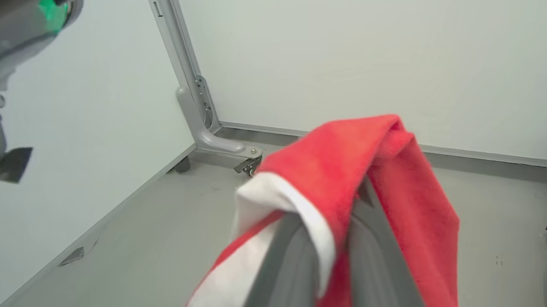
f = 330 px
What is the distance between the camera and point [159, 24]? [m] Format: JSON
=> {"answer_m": 0.814}
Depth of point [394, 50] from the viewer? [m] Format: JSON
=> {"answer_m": 0.678}
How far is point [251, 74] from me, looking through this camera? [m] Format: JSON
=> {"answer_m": 0.912}
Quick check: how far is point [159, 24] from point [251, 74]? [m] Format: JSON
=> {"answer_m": 0.254}
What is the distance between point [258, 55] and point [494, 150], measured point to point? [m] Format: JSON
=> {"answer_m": 0.628}
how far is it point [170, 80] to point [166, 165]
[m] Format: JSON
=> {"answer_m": 0.225}
